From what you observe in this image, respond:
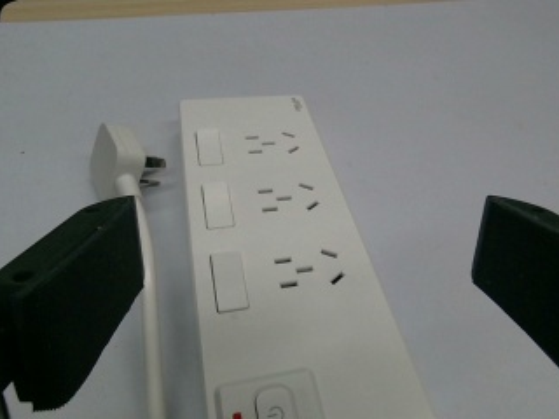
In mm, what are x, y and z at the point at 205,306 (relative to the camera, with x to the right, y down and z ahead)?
(-32, 41, 162)

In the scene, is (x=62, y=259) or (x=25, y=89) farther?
(x=25, y=89)

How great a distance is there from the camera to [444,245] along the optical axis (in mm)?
225

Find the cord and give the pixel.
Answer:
(149, 332)

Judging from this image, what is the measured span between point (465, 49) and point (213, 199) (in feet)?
1.07

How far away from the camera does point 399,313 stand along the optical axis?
195mm

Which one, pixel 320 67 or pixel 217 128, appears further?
pixel 320 67

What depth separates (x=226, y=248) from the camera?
181 millimetres

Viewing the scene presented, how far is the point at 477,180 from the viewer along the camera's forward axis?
262 millimetres

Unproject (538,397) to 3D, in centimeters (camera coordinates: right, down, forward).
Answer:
(12.2, 8.8, 17.5)

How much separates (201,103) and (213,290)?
5.31 inches

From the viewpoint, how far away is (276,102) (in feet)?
0.84

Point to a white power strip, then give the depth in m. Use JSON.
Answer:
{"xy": [280, 262], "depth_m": 0.179}

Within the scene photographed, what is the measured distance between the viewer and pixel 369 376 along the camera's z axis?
14.9 centimetres

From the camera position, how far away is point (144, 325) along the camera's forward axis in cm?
15.8

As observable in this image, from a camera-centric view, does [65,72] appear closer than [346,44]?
Yes

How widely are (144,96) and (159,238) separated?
132 millimetres

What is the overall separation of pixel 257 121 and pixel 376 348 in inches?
6.01

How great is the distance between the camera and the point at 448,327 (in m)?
0.19
